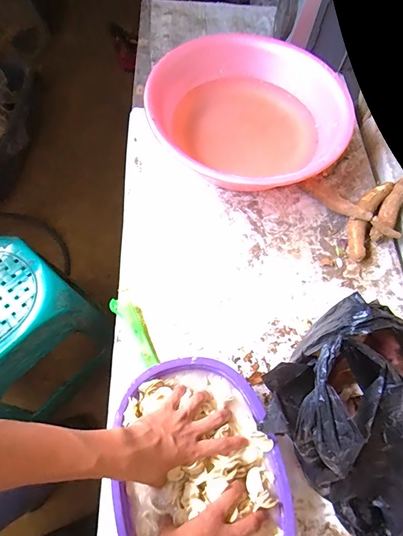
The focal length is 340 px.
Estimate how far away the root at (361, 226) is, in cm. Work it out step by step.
Opposite edges: (386, 182), (355, 262)
Real size ~ 17.5 cm
Apparent size = sqrt((386 - 355)**2 + (262 - 182)**2) = 86 px
Depth = focal length * real size / apparent size = 340 * 17.5 / 86 = 69.2 cm
